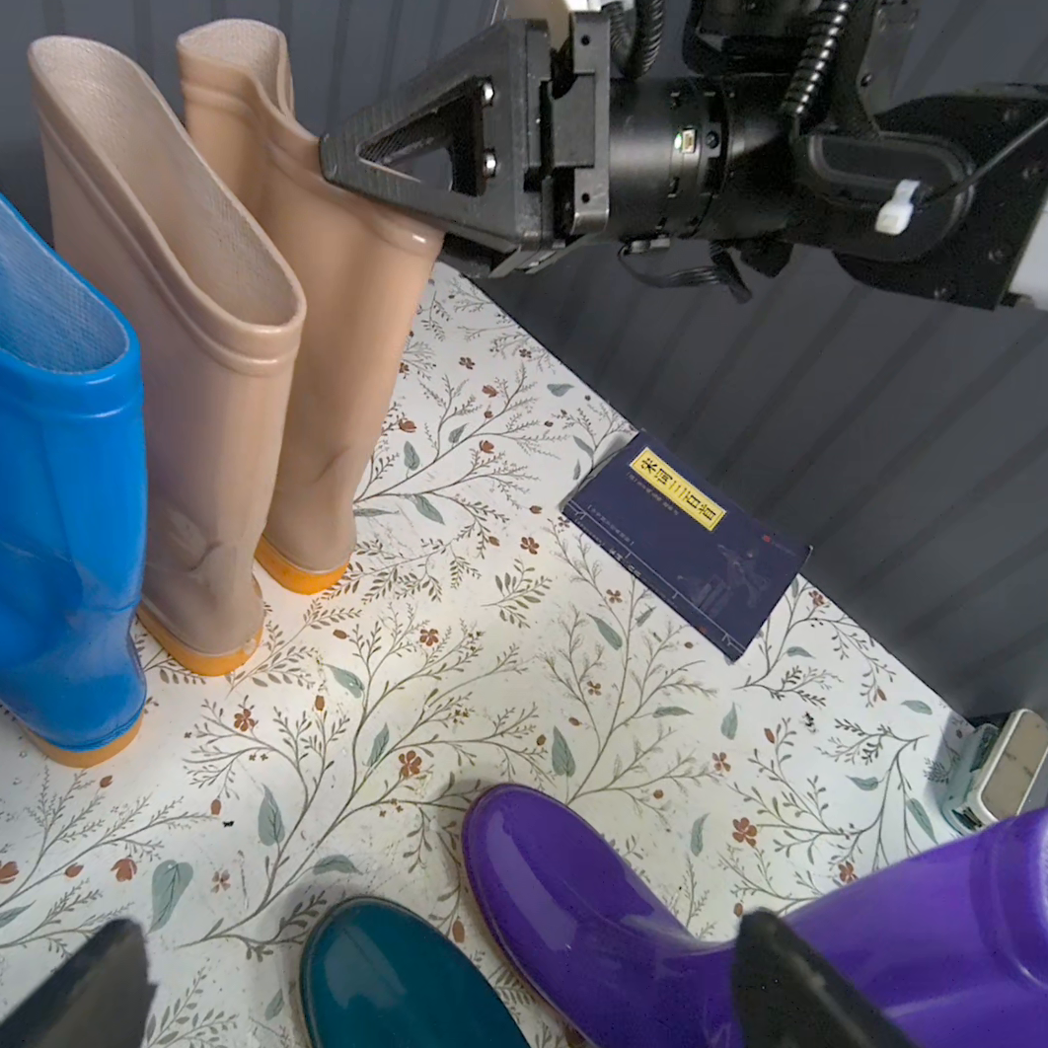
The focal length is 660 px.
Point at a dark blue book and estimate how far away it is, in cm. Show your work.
Position in the image: (696, 549)
Endpoints: (605, 462), (774, 607)
Size in pixels = sqrt((774 - 605)**2 + (607 - 462)**2) = 223 px
Actual size ~ 18.5 cm
Distance = focal length * actual size / size in pixels = 660 * 18.5 / 223 = 54.8 cm
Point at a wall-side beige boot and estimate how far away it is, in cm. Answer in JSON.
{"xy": [163, 240], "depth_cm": 21.0}
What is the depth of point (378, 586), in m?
0.488
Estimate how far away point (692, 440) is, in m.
0.708
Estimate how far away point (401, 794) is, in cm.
40.9
